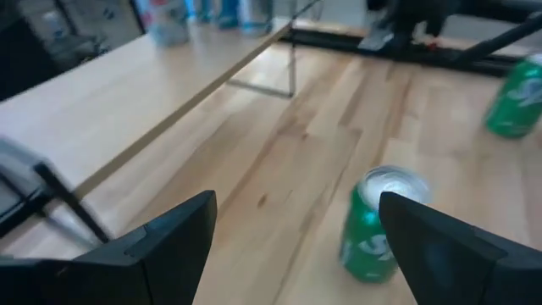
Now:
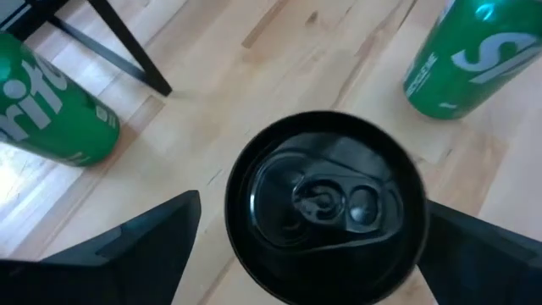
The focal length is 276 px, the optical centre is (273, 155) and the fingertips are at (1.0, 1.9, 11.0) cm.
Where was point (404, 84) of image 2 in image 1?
[339, 253]
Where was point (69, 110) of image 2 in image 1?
out of view
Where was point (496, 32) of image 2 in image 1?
[377, 233]
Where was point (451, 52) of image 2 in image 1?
[358, 241]
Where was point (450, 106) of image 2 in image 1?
[374, 275]
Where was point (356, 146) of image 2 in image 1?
out of view
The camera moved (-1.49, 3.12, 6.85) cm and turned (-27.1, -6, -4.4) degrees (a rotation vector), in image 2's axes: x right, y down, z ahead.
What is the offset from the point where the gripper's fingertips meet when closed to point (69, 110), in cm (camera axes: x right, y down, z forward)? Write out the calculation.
In image 1: out of view, so can't triangulate
Depth ≈ 20.0 cm
Right of the camera ≈ -15.0 cm
Down from the camera ≈ -3.3 cm
Offset = (right, down, depth) - fingertips = (-15.0, -3.3, 20.0) - (1.0, 1.9, 11.0) = (-16.0, -5.2, 9.0) cm
Between the fingers? no
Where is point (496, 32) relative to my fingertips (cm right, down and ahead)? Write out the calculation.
In image 1: (377, 233)
Lens distortion: small
With the camera's turn undone = (377, 233) rotated by (27.1, 6, 4.4) degrees = (407, 109)
Parallax in x = 407 - 496 = -89 px
Pixels from centre = 407 - 273 = 134 px
Depth = (focal length * move right - pixels from centre * move ahead) / parallax = (276 * (-1.49) - 134 * 6.85) / (-89) = (-411.24 - 917.9) / (-89) = -1329.14 / (-89) = 14.9 cm
Right of the camera ≈ 12.2 cm
Down from the camera ≈ -6.7 cm
Offset = (right, down, depth) - fingertips = (12.2, -6.7, 14.9) - (1.0, 1.9, 11.0) = (11.2, -8.6, 3.9) cm
Between the fingers? no
